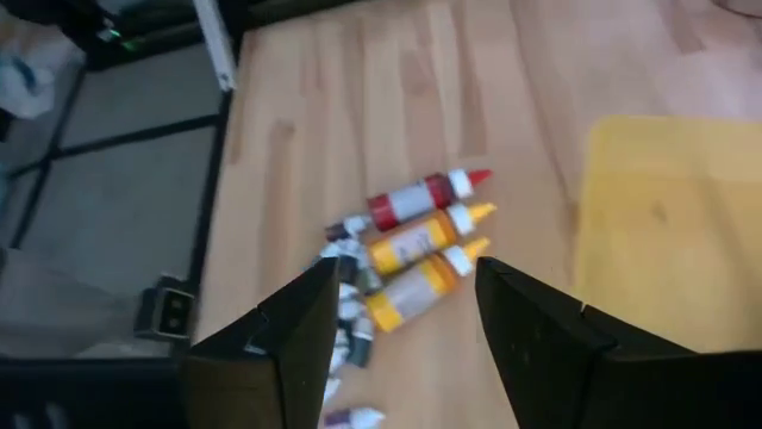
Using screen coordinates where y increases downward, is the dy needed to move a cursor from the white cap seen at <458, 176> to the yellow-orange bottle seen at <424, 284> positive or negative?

positive

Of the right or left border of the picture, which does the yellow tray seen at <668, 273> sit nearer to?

right

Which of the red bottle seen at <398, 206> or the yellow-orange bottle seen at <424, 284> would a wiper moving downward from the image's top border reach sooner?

the red bottle

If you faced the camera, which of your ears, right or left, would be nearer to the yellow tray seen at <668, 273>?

left

